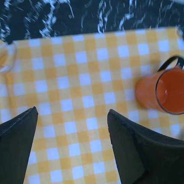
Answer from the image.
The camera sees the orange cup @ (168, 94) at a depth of 13.9 inches.
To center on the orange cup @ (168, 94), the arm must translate right.
